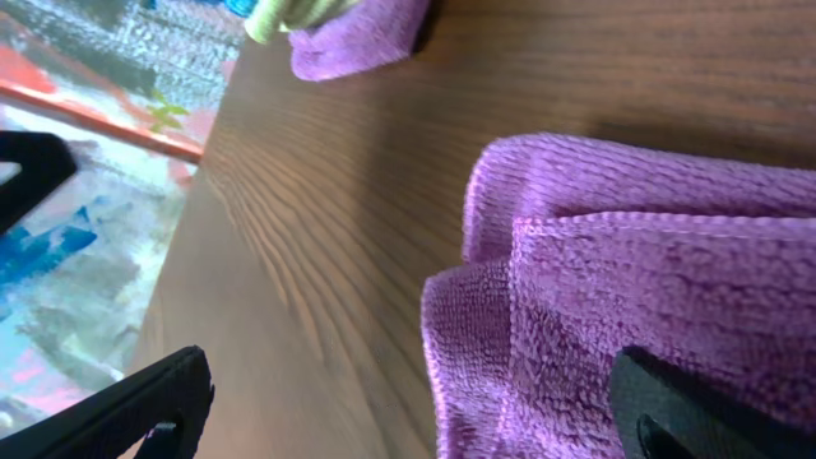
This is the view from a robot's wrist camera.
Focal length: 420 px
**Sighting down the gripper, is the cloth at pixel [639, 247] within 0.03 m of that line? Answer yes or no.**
no

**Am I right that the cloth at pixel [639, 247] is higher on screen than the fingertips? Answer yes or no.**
yes

